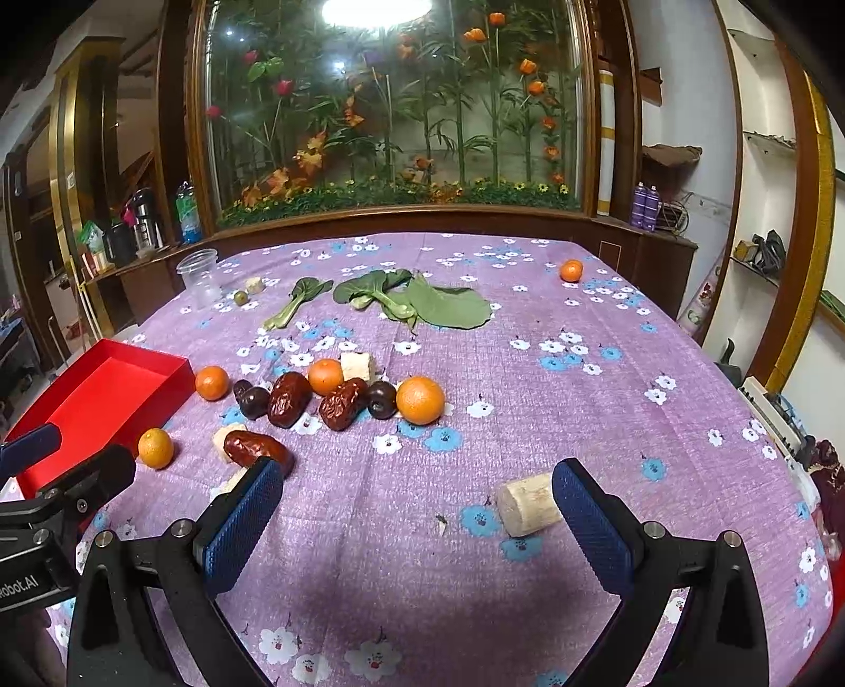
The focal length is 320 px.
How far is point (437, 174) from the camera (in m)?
1.227
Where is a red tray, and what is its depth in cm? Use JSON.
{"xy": [145, 387], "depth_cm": 27.2}
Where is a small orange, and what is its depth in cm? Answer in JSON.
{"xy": [324, 373], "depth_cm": 25.7}
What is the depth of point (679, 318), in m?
1.262
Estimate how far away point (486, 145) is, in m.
1.156
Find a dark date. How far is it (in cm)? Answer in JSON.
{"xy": [341, 406], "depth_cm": 22.6}
